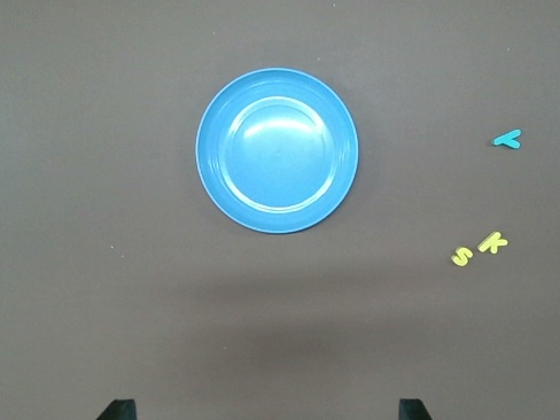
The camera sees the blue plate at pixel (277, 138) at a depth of 56 centimeters.
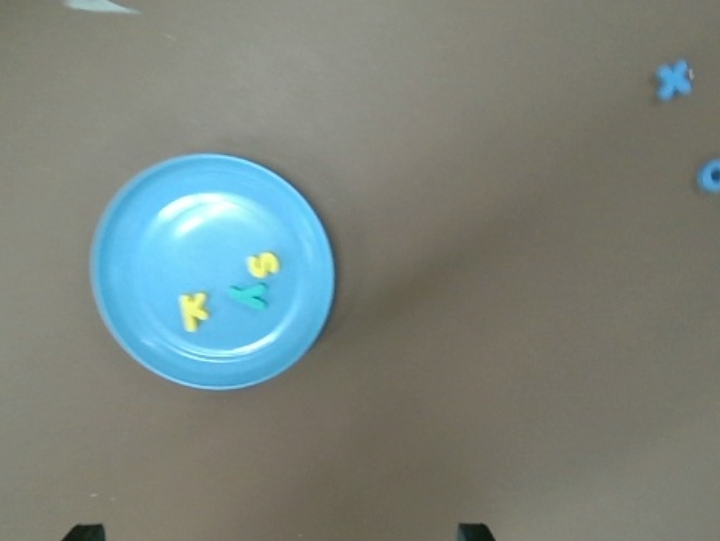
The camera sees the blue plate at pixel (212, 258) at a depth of 50 centimeters.
